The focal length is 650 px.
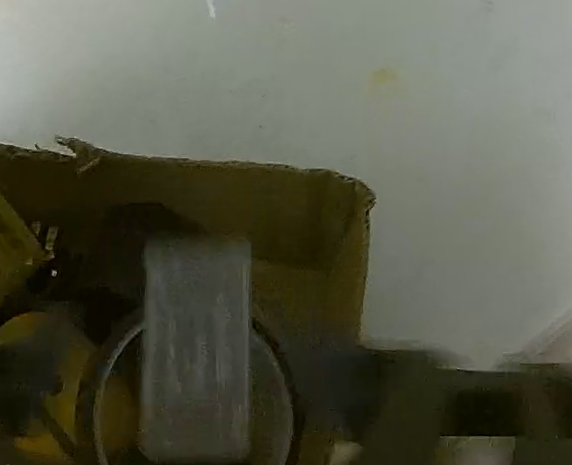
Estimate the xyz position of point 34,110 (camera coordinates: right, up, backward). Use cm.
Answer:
(-14.1, 6.8, -34.5)

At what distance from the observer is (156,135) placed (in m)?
0.336

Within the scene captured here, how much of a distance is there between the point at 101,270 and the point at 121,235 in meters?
0.018

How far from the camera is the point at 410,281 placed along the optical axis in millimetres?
298

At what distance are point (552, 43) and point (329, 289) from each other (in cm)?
21.6

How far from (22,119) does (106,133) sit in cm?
5.3

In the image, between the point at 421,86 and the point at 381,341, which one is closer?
the point at 381,341

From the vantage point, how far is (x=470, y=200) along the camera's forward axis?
0.317 meters

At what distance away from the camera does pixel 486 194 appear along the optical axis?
1.043 feet

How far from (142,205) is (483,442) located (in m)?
0.206

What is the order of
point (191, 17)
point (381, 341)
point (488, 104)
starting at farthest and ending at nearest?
1. point (191, 17)
2. point (488, 104)
3. point (381, 341)

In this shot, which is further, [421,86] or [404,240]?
[421,86]

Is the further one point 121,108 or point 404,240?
point 121,108

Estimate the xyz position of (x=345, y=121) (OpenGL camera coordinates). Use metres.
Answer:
(0.032, 0.057, -0.338)

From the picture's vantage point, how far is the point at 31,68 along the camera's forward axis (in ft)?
1.180

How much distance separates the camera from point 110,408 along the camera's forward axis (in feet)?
0.711

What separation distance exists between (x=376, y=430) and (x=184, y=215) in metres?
0.199

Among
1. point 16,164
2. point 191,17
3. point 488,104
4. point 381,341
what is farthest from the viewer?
point 191,17

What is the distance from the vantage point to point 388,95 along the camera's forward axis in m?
0.345

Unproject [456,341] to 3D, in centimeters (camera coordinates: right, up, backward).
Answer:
(7.7, -4.9, -28.5)

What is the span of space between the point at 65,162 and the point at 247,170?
0.072m

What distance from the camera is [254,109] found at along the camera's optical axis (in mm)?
342

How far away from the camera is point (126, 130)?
338 millimetres
